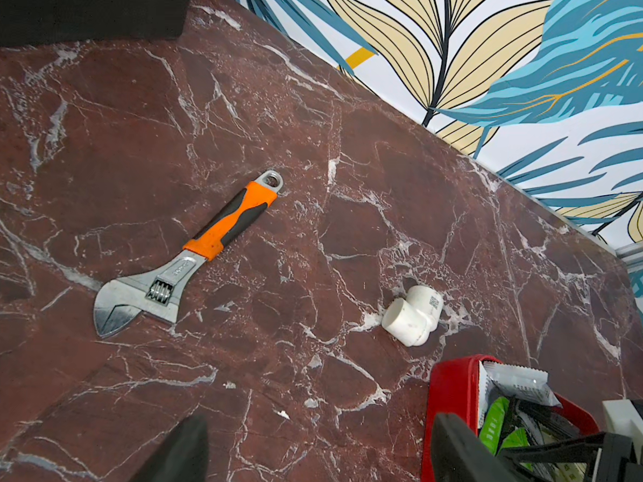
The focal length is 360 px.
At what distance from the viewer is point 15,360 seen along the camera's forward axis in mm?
231

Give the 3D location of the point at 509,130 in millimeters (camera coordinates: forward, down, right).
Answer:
(563, -163, 294)

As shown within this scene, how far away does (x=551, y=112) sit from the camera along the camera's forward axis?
0.53m

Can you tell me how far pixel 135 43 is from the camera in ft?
1.16

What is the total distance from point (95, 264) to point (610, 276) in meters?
0.80

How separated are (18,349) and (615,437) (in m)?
0.41

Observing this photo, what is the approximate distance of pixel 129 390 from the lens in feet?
0.83

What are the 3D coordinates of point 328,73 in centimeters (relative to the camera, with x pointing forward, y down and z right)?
(48.0, -21.3, 0.9)

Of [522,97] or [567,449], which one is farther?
[522,97]

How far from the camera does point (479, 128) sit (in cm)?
56.8

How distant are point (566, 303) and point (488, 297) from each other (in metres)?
0.18

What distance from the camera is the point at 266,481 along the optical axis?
0.906 feet

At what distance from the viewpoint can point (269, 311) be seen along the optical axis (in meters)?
0.32

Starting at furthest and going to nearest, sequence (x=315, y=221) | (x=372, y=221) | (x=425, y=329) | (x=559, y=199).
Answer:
(x=559, y=199) → (x=372, y=221) → (x=315, y=221) → (x=425, y=329)

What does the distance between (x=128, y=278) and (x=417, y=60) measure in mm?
442

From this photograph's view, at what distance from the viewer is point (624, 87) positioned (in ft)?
1.59

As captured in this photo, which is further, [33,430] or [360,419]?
[360,419]

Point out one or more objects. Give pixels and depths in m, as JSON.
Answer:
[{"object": "orange-handled wrench", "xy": [195, 262], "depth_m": 0.295}]
